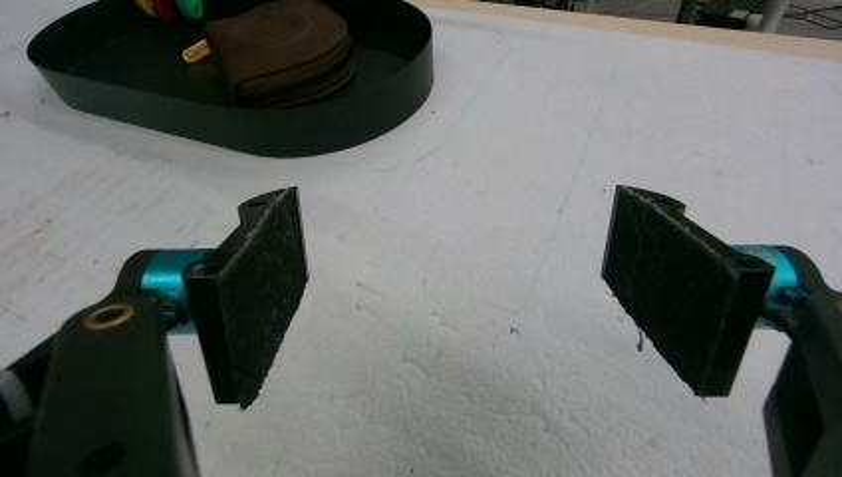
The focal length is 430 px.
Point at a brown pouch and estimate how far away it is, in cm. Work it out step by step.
Pixel: (282, 44)
Opposite edges: (222, 74), (349, 32)
Apparent size = √((349 - 222)² + (74 - 32)²) = 134 px
Physical size ≈ 8.0 cm
Depth = focal length × physical size / apparent size = 430 × 8.0 / 134 = 25.7 cm
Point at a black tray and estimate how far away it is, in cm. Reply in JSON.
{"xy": [106, 52], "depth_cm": 34.8}
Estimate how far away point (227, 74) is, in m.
0.257
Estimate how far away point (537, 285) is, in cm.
16.9
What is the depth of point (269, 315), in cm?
8.8
